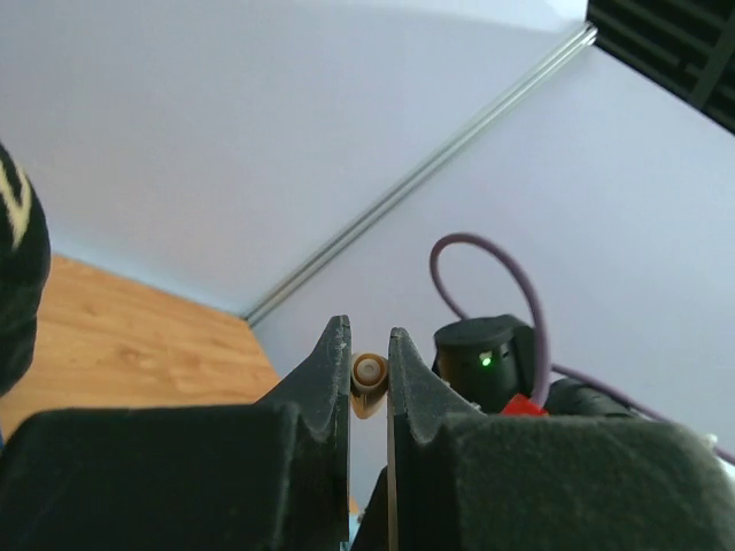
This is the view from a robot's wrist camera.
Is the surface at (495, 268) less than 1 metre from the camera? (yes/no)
Yes

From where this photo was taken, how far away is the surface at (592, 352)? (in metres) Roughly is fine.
0.77 metres.

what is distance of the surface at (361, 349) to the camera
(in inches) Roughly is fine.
I'd say 5 inches.

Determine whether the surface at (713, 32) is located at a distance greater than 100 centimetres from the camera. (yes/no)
Yes

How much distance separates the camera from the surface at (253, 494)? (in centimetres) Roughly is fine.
The surface at (253, 494) sits about 3 centimetres away.

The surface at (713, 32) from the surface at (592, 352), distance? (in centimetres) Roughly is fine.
It comes to 211 centimetres.

